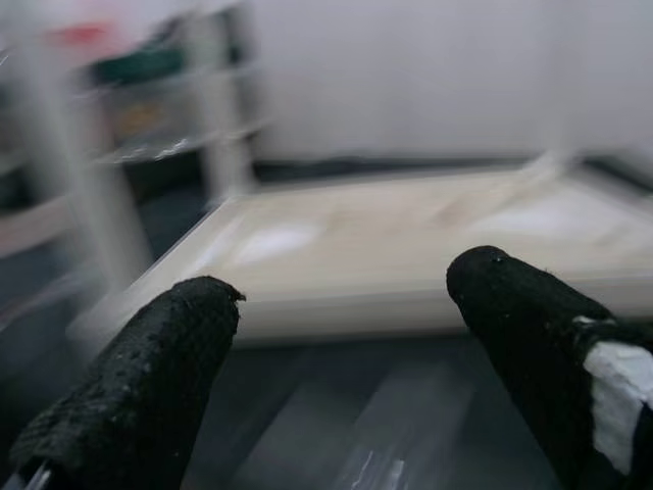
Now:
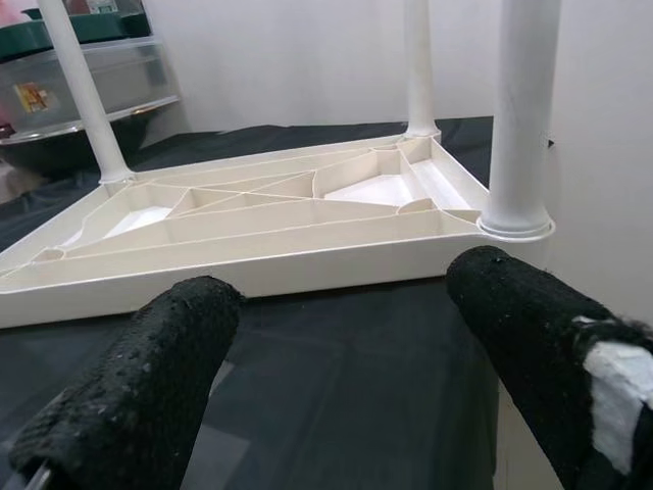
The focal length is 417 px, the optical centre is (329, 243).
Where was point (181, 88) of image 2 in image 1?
[269, 114]
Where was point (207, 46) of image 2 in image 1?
[302, 74]
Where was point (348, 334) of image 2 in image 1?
hidden
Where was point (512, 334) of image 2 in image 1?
on the gripper
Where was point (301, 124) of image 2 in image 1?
[391, 153]
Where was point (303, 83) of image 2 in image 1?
[398, 112]
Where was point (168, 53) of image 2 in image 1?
[261, 81]
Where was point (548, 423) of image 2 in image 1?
on the gripper
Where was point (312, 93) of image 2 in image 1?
[407, 122]
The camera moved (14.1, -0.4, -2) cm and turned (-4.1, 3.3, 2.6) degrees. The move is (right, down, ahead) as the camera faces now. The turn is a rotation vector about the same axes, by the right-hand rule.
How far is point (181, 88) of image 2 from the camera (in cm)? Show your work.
In image 1: (269, 114)
Lens distortion: small
Corrected for the turn = (269, 114) rotated by (4.1, -3.3, -2.6) degrees = (236, 82)
Disparity in x = 236 − 181 = 55 px
Pixels from centre = 236 − 329 = -93 px
Depth = (focal length × move right − pixels from centre × move ahead) / disparity = (417 × 14.1 − (-93) × (-2)) / 55 = (5879.7 − 186) / 55 = 5693.7 / 55 = 103.5 cm
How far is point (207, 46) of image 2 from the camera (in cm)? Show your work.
In image 1: (302, 74)
Lens distortion: small
Corrected for the turn = (302, 74) rotated by (4.1, -3.3, -2.6) degrees = (268, 39)
Disparity in x = 268 − 207 = 61 px
Pixels from centre = 268 − 329 = -61 px
Depth = (focal length × move right − pixels from centre × move ahead) / disparity = (417 × 14.1 − (-61) × (-2)) / 61 = (5879.7 − 122) / 61 = 5757.7 / 61 = 94.4 cm
